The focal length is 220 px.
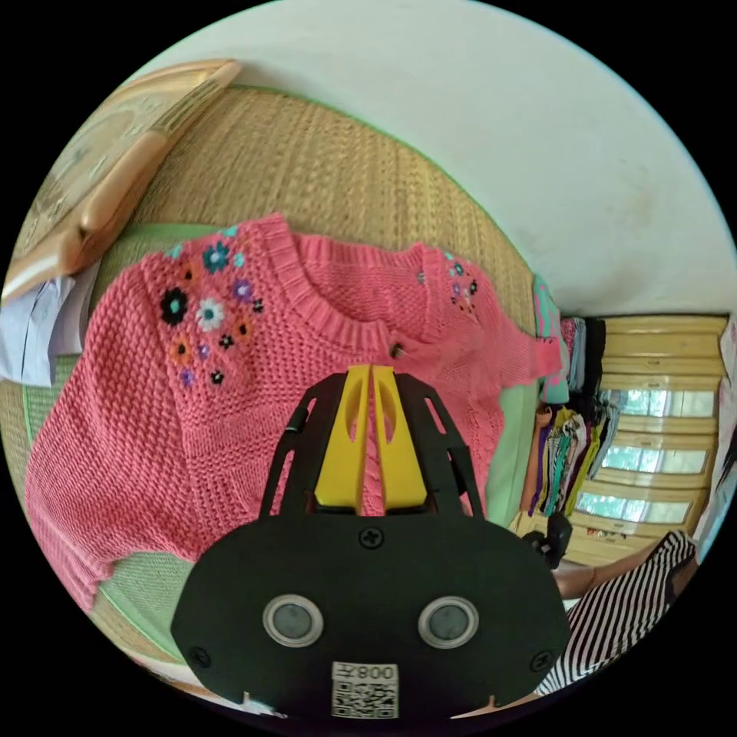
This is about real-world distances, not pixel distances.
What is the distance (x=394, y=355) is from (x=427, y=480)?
181 millimetres

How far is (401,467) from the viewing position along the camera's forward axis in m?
0.07

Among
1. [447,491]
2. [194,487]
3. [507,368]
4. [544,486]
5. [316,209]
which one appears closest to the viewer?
[447,491]

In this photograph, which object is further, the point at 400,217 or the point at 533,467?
the point at 533,467

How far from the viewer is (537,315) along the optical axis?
1.955ft

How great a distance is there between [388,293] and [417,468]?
209 mm

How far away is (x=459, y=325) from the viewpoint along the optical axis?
300 mm

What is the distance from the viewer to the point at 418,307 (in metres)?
0.26

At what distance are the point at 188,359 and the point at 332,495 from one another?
147 mm

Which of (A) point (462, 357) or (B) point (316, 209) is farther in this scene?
(A) point (462, 357)

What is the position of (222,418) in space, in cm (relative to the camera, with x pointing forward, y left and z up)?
(14.3, 11.6, -3.3)

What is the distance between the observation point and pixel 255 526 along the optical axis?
4.7 cm

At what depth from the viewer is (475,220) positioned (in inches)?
14.53

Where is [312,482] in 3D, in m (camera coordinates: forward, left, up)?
(0.066, 0.020, -0.036)

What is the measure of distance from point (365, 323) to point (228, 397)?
143 mm

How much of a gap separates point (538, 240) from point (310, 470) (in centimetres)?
78.6

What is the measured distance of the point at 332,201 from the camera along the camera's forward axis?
7.69 inches

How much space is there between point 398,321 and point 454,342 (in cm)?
10.2

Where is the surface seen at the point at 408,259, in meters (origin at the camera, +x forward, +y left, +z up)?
(0.254, -0.046, 0.150)

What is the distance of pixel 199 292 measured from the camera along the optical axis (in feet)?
0.41

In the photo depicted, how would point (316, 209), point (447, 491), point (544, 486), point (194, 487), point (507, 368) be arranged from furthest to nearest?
point (544, 486) → point (507, 368) → point (316, 209) → point (194, 487) → point (447, 491)

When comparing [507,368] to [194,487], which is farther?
[507,368]

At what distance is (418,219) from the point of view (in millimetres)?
274
